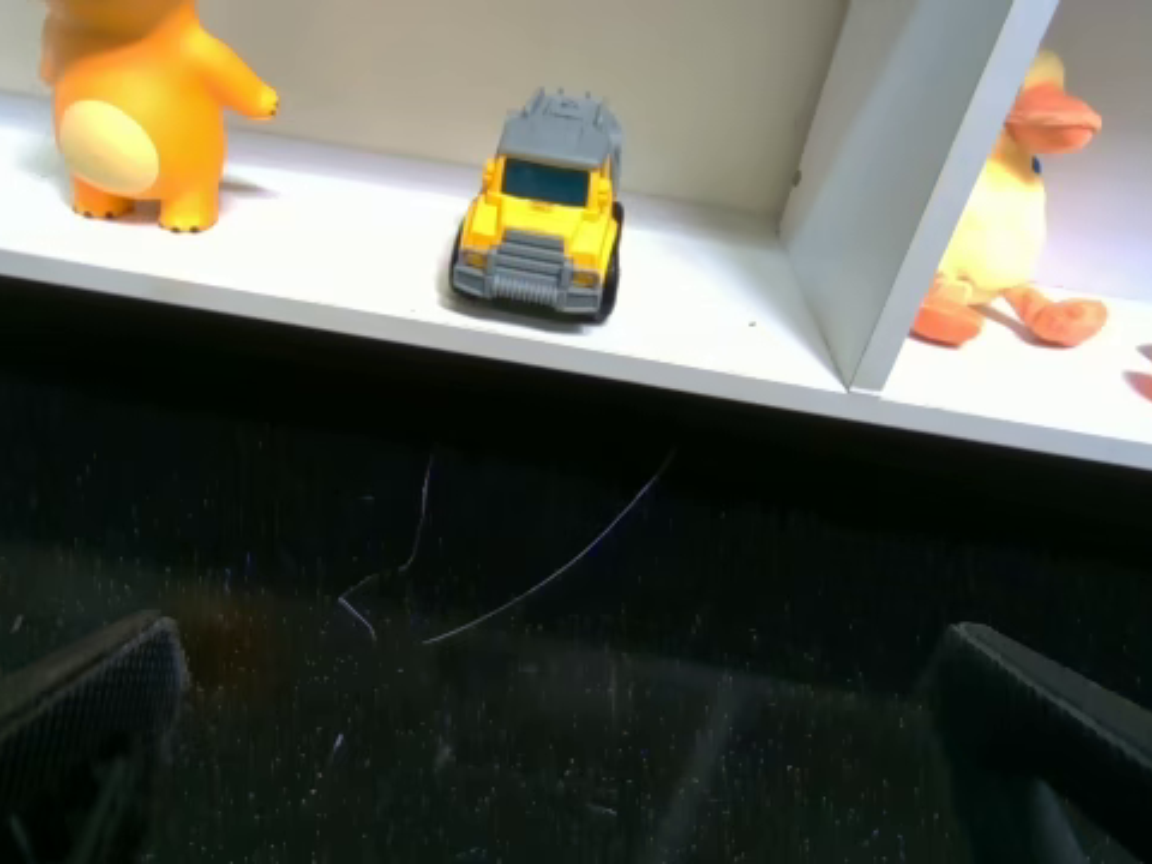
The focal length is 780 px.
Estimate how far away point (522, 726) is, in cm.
26.5
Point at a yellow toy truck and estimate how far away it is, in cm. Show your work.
Position in the image: (543, 205)
Opposite edges: (483, 186), (619, 217)
Apparent span = sqrt((619 - 483)^2 + (217 - 186)^2) = 139 px
True span: about 5.3 cm
Depth = focal length * true span / apparent span = 780 * 5.3 / 139 = 29.7 cm
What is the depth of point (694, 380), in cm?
29.8
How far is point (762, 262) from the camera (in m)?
0.386
